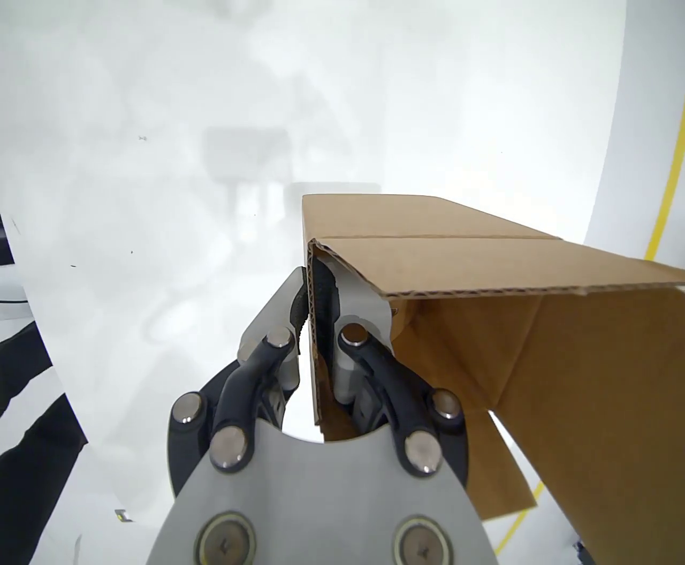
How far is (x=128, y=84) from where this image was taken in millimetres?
186

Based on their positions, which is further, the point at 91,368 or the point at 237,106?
the point at 91,368

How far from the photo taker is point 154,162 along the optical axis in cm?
20.9

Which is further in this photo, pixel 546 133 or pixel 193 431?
pixel 546 133

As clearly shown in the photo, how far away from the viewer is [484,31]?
0.208 m

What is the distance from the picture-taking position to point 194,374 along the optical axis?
11.06 inches

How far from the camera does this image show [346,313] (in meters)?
0.090

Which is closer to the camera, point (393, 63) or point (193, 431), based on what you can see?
point (193, 431)

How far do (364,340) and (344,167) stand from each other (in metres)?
0.195

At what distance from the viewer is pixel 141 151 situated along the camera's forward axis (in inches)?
8.03

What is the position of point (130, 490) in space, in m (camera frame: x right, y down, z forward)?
(-0.263, 0.282, 0.324)

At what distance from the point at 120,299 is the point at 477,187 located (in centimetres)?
37.0

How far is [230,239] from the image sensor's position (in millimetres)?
240

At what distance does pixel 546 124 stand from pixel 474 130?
0.086 meters

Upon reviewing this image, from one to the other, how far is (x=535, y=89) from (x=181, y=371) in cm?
46.9

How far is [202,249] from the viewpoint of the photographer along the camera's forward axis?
239mm

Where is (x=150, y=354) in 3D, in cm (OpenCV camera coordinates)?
(-18.5, 7.9, 26.6)
